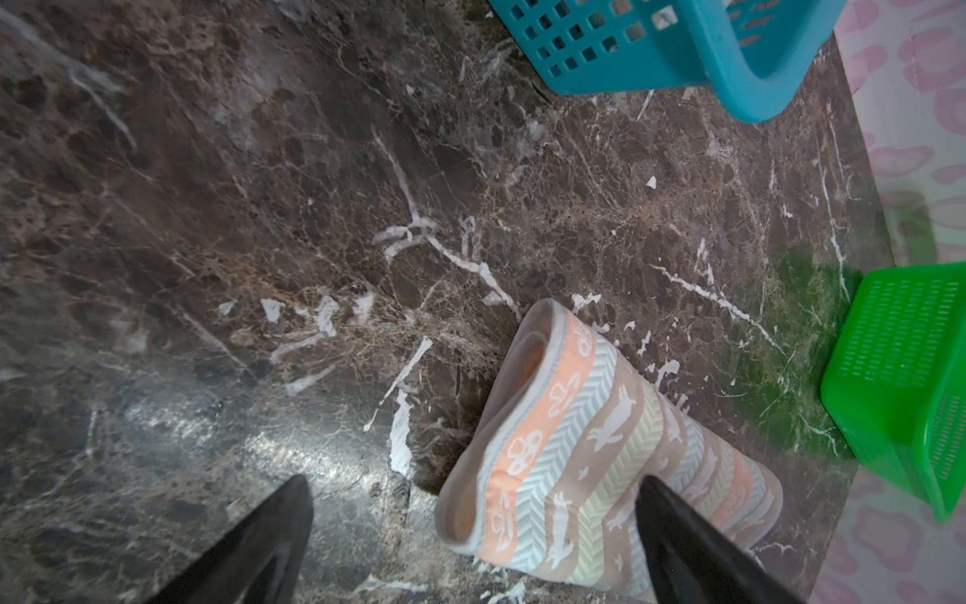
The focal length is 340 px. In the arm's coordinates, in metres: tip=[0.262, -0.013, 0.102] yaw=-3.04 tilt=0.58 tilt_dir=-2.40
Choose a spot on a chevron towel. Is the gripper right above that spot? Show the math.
Chevron towel: pixel (578, 429)
Spot straight below the gripper: (381, 382)
Gap right in the image ≈ 0.126 m
Gap up in the image ≈ -0.046 m
Image right, in the arm's axes = (cos(yaw), sin(yaw)) = (cos(-3.04), sin(-3.04)) = (-0.995, -0.101)
Image up, in the arm's axes = (-sin(yaw), cos(yaw)) = (0.101, -0.995)
Move = gap right * image right + gap up * image up = 0.126 * (-0.995, -0.101) + (-0.046) * (0.101, -0.995) = (-0.130, 0.033) m
Target = tip + move = (0.262, -0.013) + (-0.130, 0.033) = (0.132, 0.020) m
Length of the move = sqrt((-0.130)^2 + 0.033^2) = 0.134 m
Lined up (within 0.02 m)? 0.134 >= 0.02, so no
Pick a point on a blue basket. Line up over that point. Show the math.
Blue basket: pixel (595, 45)
Spot straight below the gripper: (381, 382)
Gap right in the image ≈ 0.082 m
Gap up in the image ≈ 0.146 m
Image right, in the arm's axes = (cos(yaw), sin(yaw)) = (cos(-3.04), sin(-3.04)) = (-0.995, -0.101)
Image up, in the arm's axes = (-sin(yaw), cos(yaw)) = (0.101, -0.995)
Move = gap right * image right + gap up * image up = 0.082 * (-0.995, -0.101) + 0.146 * (0.101, -0.995) = (-0.067, -0.154) m
Target = tip + move = (0.262, -0.013) + (-0.067, -0.154) = (0.195, -0.167) m
Length of the move = sqrt((-0.067)^2 + (-0.154)^2) = 0.168 m
Lined up to begin with (within 0.02 m)? 0.168 >= 0.02, so no
